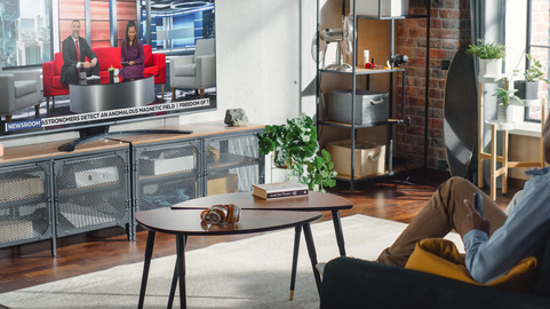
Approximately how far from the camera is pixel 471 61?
7.15 meters

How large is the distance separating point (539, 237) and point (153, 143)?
348 centimetres

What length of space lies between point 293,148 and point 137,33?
46.8 inches

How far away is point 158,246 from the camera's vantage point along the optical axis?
5702 millimetres

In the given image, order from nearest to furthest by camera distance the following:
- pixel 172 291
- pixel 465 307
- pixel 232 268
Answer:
pixel 465 307, pixel 172 291, pixel 232 268

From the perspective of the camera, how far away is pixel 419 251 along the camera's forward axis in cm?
292

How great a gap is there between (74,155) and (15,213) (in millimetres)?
454

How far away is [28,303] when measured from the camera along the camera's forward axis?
4.65 m

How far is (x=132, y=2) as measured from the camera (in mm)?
5943

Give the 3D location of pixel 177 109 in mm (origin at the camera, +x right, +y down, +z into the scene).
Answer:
(-619, -288, 6331)

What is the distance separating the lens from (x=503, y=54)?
697cm

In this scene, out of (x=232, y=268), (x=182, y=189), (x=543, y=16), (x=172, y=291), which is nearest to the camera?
(x=172, y=291)

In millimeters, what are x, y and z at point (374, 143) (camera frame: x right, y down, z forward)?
(778, -85, 7707)

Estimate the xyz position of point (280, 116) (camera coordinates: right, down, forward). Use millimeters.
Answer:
(42, -278, 7169)

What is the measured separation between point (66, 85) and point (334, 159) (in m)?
2.39

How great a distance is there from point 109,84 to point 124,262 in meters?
1.15

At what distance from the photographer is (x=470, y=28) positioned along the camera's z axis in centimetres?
742

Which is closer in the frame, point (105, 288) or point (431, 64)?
point (105, 288)

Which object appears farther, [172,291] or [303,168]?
[303,168]

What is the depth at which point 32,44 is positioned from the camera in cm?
553

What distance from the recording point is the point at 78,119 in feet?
19.0

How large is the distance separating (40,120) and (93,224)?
2.17 feet

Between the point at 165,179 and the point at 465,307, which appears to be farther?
the point at 165,179
